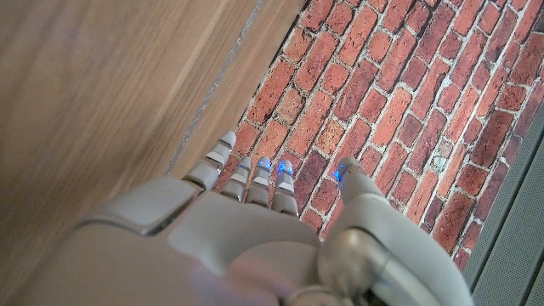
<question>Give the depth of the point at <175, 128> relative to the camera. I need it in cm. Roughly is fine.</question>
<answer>I'd say 23 centimetres.</answer>
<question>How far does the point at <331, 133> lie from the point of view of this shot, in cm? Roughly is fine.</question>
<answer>Looks like 55 centimetres.</answer>
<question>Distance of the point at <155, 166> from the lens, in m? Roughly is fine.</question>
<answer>Close to 0.23 metres.</answer>
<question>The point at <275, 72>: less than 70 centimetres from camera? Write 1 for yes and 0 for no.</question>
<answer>1</answer>
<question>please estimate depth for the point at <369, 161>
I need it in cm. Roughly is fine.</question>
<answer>Depth: 56 centimetres.</answer>
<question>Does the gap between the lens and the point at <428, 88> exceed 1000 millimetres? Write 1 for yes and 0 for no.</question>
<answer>0</answer>
